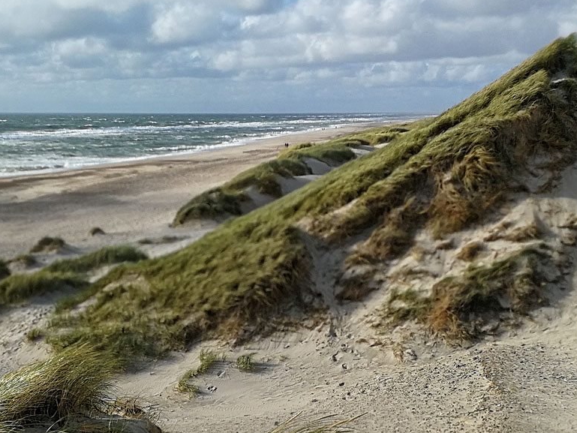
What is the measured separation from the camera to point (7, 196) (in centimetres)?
3594

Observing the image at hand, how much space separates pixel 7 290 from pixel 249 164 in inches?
1459

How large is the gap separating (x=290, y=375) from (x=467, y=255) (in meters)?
3.79

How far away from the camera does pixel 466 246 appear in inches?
462

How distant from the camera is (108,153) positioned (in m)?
68.6

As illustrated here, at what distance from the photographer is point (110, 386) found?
6.03 metres

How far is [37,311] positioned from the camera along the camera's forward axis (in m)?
14.1

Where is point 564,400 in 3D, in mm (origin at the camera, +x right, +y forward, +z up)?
(3252, 8342, -2207)

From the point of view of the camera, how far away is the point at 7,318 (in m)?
13.9

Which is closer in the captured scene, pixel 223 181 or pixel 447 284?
pixel 447 284

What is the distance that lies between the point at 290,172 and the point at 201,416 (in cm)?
2161

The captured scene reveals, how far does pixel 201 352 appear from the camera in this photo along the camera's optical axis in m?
10.8

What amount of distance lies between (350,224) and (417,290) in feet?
6.81

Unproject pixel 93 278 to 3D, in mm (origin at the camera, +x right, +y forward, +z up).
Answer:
(-5049, 16555, -1591)

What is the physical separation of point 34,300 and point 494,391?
1029 centimetres

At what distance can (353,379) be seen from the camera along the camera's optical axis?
954cm

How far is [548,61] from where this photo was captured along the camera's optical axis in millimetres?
14557

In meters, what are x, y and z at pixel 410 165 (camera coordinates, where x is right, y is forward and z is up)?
(2.30, 13.28, 0.97)

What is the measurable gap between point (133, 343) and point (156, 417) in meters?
3.10

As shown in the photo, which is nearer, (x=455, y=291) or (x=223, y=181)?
(x=455, y=291)

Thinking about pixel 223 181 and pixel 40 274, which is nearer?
pixel 40 274

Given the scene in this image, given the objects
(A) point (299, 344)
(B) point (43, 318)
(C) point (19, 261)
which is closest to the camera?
(A) point (299, 344)

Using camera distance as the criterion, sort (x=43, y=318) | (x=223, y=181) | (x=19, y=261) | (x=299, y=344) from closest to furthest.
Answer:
(x=299, y=344) → (x=43, y=318) → (x=19, y=261) → (x=223, y=181)
